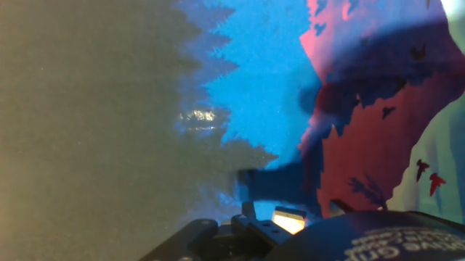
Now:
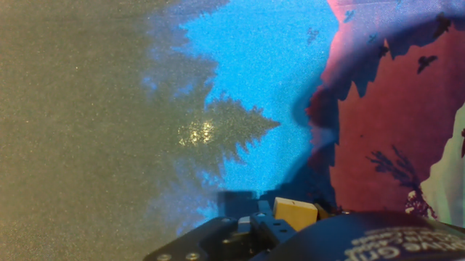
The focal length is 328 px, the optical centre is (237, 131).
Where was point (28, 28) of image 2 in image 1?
[88, 87]
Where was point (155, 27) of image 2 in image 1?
[183, 85]
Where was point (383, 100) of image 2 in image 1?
[356, 139]
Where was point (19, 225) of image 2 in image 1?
[83, 235]
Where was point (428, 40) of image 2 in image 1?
[389, 94]
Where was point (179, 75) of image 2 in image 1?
[201, 121]
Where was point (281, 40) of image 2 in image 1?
[278, 95]
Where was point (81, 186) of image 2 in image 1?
[129, 205]
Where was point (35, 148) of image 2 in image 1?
[95, 177]
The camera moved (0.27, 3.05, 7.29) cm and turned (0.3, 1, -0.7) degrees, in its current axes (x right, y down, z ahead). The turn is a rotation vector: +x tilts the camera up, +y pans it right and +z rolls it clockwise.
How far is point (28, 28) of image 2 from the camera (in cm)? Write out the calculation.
Same point in image 1: (88, 87)
Lens distortion: small
Without the rotation = (88, 87) rotated by (-0.3, -1, 0.7) degrees = (82, 87)
Parallax in y = 87 − 28 = 59 px
Pixels from centre = 87 − 131 = -44 px
Depth = (focal length × move down − pixels from centre × move ahead) / parallax = (328 × 3.05 − (-44) × 7.29) / 59 = (1000.4 − (-320.76)) / 59 = 1321.16 / 59 = 22.4 cm
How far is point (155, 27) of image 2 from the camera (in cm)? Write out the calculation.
Same point in image 1: (183, 85)
Lens distortion: small
Without the rotation = (183, 85) rotated by (-0.3, -1, 0.7) degrees = (178, 86)
Parallax in y = 86 − 27 = 59 px
Pixels from centre = 86 − 131 = -45 px
Depth = (focal length × move down − pixels from centre × move ahead) / parallax = (328 × 3.05 − (-45) × 7.29) / 59 = (1000.4 − (-328.05)) / 59 = 1328.45 / 59 = 22.5 cm
